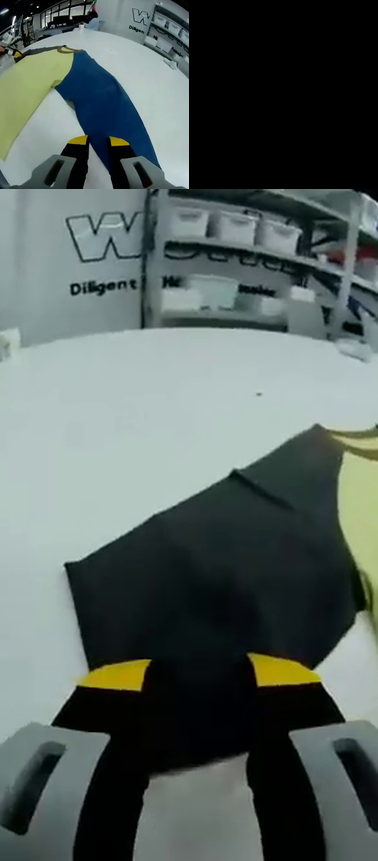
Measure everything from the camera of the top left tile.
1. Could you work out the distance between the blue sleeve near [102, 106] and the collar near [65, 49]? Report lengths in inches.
12.6 in
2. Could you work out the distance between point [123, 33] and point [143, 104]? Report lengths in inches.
102.7 in
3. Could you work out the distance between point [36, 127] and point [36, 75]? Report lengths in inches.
6.3 in
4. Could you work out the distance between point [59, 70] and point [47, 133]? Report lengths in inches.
6.7 in
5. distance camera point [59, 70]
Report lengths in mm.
216 mm
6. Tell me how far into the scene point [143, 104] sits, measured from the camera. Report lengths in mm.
170 mm
